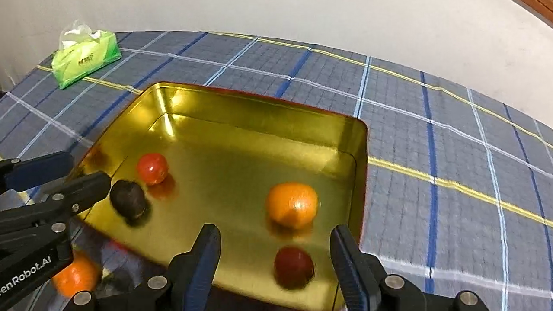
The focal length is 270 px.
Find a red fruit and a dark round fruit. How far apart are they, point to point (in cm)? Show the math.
Red fruit: pixel (152, 166), depth ≈ 22.3 cm
Dark round fruit: pixel (294, 268), depth ≈ 17.1 cm
Difference across the image ≈ 14.1 cm
Depth difference = 22.3 - 17.1 = 5.2 cm
Distance = √(difference across the image² + depth difference²) = √(14.1² + 5.2²) = 15.0 cm
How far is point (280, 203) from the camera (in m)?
0.201
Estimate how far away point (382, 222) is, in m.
0.223
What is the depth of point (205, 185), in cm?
24.1
